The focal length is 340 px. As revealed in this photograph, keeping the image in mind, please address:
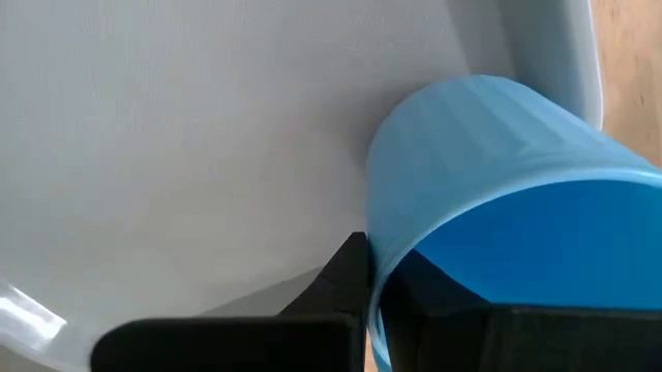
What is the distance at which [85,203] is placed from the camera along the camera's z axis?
0.569 ft

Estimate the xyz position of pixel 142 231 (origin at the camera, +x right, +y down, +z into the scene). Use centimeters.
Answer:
(-10.8, 2.5, 18.4)

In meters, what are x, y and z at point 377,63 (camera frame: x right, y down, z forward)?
(0.016, -0.051, 0.138)

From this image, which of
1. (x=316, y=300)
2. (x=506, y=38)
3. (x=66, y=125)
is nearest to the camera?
(x=316, y=300)

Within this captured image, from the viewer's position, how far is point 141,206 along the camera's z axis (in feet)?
0.57

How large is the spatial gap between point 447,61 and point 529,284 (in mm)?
93

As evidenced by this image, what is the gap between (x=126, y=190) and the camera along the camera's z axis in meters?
0.17

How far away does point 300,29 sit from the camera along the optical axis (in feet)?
0.43

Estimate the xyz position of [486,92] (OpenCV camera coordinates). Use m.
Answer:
(0.051, -0.032, 0.114)

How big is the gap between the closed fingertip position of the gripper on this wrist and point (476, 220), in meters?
0.06

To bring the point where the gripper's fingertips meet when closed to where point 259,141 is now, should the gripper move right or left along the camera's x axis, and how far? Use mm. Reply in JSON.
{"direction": "left", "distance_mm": 47}

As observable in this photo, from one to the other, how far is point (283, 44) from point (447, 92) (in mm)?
67

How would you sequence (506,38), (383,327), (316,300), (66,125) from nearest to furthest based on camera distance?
(316,300)
(383,327)
(506,38)
(66,125)

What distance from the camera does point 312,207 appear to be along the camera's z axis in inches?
6.91

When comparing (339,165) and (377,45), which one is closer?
(377,45)

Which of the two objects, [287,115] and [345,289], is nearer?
[345,289]

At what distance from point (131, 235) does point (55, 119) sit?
0.07m

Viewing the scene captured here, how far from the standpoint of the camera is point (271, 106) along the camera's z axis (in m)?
0.15

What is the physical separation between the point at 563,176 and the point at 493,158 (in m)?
0.01

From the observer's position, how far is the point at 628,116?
152 millimetres

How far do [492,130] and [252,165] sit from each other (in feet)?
0.37

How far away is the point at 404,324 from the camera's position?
68 millimetres

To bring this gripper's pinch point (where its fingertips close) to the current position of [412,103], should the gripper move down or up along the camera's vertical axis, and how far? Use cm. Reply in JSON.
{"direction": "up", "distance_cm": 5.1}

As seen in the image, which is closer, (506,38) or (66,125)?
(506,38)

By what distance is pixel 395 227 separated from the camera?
81mm

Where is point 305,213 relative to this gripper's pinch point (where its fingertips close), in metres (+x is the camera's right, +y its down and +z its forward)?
(-0.027, -0.004, 0.068)
